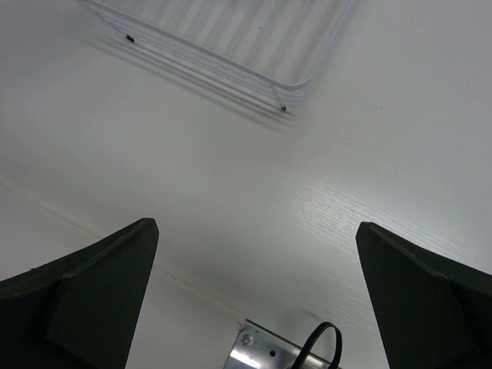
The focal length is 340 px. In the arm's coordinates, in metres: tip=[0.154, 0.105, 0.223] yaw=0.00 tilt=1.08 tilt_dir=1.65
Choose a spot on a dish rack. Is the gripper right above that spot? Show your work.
Dish rack: at (249, 34)
Where the gripper would land: (287, 243)
Error right in the image ≈ -0.042 m
Error up in the image ≈ 0.266 m
Image right, in the arm's axes = (cos(yaw), sin(yaw)) = (cos(0.00), sin(0.00)) = (1.000, 0.000)
Image up, in the arm's axes = (-sin(yaw), cos(yaw)) = (0.000, 1.000)
Move = error right × image right + error up × image up = -0.042 × (1.000, 0.000) + 0.266 × (0.000, 1.000) = (-0.042, 0.266) m
Target = tip + move = (0.154, 0.105) + (-0.042, 0.266) = (0.112, 0.371) m
Distance to move = √((-0.042)² + 0.266²) = 0.269 m
Lined up (within 0.02 m)? 0.269 ≥ 0.02, so no
